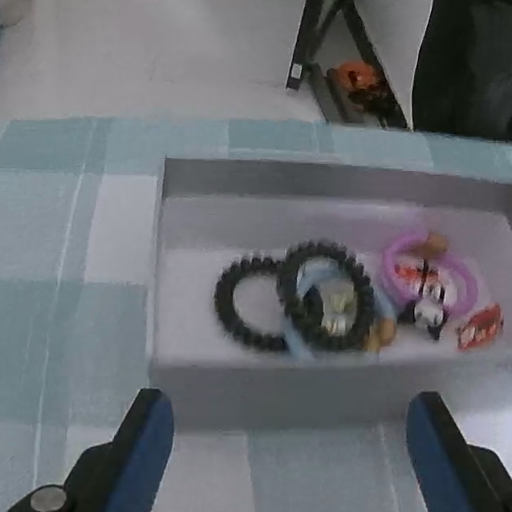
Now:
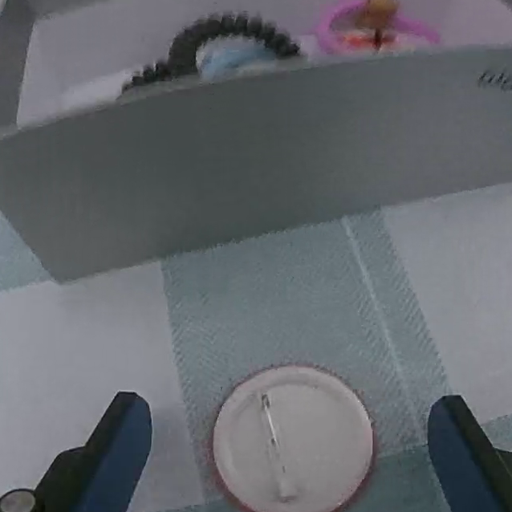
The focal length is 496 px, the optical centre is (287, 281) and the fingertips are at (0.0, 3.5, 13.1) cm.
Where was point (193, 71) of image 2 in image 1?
[293, 290]
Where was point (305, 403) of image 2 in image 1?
out of view
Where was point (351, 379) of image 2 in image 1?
out of view
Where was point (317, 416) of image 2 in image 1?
out of view
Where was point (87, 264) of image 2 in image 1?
[190, 427]
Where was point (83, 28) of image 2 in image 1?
[201, 211]
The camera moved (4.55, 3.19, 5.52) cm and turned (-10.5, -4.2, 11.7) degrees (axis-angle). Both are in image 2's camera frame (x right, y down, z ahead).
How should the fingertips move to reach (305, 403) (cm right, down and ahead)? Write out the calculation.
In image 1: out of view, so can't triangulate
Depth by eye ≈ 12.4 cm
Right of the camera = (x − centre x) × depth / focal length = (305 − 287) × 12.4 / 496 = 0.5 cm
Down from the camera = (y − centre y) × depth / focal length = (403 − 281) × 12.4 / 496 = 3.0 cm
From the fingertips = (right, down, depth) − fingertips = (0.5, 3.0, 12.4) − (0.0, 3.5, 13.1) = (0.5, -0.5, -0.7) cm
Between the fingers? yes
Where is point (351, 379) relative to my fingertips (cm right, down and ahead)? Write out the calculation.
In image 1: out of view, so can't triangulate
Depth by eye ≈ 13.0 cm
Right of the camera = (x − centre x) × depth / focal length = (351 − 287) × 13.0 / 496 = 1.7 cm
Down from the camera = (y − centre y) × depth / focal length = (379 − 281) × 13.0 / 496 = 2.6 cm
From the fingertips = (right, down, depth) − fingertips = (1.7, 2.6, 13.0) − (0.0, 3.5, 13.1) = (1.7, -0.9, -0.1) cm
Between the fingers? yes
